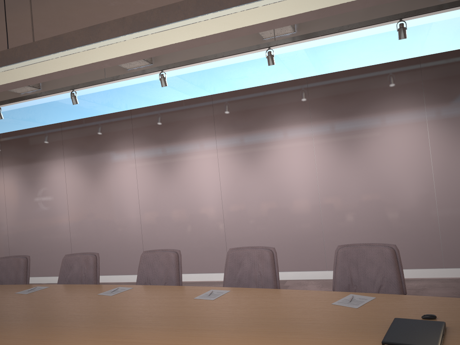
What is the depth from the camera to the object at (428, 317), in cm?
200.2
